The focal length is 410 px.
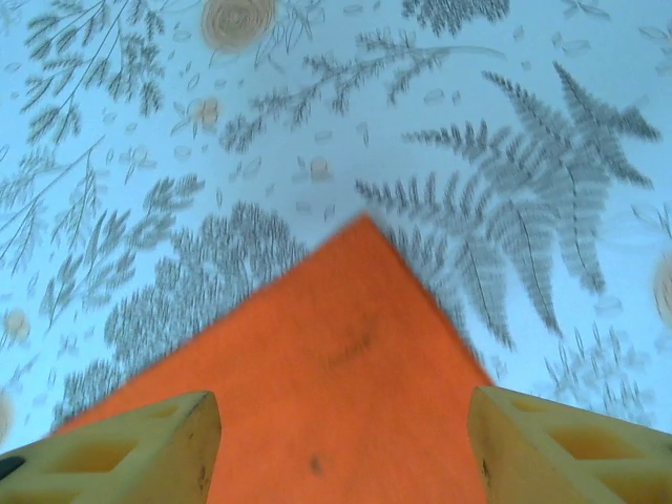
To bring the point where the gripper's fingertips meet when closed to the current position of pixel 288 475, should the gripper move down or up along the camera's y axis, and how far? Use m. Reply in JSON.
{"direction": "down", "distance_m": 0.057}

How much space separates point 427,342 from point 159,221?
0.138 metres

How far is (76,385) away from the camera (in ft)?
0.644

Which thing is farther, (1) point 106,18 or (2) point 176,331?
(1) point 106,18

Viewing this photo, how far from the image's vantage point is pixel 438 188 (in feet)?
0.565

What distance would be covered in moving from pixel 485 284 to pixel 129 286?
0.163 meters

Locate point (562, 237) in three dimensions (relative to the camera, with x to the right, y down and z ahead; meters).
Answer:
(0.088, -0.005, 0.160)

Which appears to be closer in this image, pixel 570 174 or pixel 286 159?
pixel 570 174

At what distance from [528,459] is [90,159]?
0.231 meters

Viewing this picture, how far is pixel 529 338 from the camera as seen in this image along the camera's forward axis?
158mm

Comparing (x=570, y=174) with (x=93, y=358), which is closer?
(x=570, y=174)

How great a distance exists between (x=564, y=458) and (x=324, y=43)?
7.41 inches

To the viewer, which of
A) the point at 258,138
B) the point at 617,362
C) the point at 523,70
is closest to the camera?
the point at 617,362

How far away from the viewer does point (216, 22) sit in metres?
0.206

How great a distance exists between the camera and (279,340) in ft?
0.580

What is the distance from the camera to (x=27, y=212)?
215 mm

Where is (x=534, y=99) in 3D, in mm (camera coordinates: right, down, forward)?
(81, -63, 169)

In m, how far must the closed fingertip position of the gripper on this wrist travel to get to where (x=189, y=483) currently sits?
0.035

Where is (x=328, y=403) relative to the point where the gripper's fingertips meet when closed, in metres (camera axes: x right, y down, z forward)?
(-0.006, 0.027, 0.076)

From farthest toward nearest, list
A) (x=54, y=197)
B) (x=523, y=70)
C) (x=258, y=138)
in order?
(x=54, y=197) → (x=258, y=138) → (x=523, y=70)

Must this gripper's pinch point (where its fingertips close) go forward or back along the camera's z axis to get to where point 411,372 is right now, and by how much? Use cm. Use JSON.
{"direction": "forward", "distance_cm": 7.1}

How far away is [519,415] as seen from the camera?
0.075 meters

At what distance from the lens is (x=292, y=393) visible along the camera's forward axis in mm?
173

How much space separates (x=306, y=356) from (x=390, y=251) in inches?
2.24

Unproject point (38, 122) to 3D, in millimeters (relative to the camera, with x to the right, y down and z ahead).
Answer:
(-165, -71, 222)

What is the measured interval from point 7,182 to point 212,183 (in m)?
0.123

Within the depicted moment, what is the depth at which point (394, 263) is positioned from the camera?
171mm
